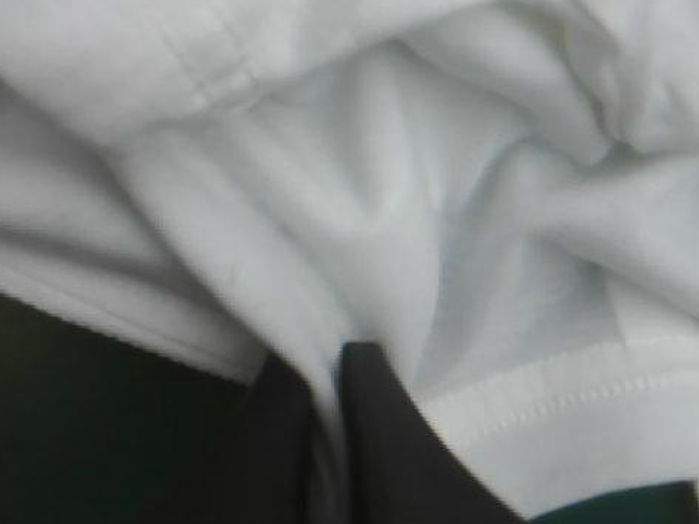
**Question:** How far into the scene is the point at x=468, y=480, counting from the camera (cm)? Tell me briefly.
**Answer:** Seen from the camera, the point at x=468, y=480 lies at a depth of 8.1cm.

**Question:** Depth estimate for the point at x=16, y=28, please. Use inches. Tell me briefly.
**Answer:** Looking through the camera, the point at x=16, y=28 is about 3.4in away.

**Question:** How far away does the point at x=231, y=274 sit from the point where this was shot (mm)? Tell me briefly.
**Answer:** Measured from the camera, the point at x=231, y=274 is 104mm away.

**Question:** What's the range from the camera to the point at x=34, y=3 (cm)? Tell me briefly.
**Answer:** The distance between the lens and the point at x=34, y=3 is 8.7cm.

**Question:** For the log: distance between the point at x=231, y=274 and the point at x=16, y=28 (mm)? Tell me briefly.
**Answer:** The point at x=231, y=274 and the point at x=16, y=28 are 42mm apart.

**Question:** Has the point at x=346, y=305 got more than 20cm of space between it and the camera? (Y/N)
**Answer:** N

